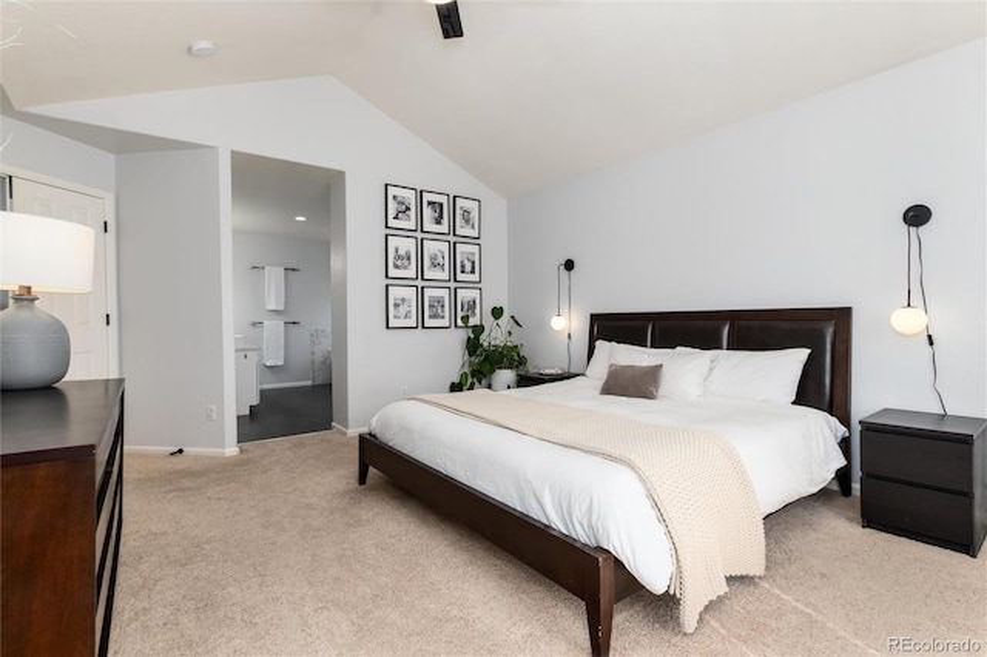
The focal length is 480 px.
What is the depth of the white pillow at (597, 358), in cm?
409.4
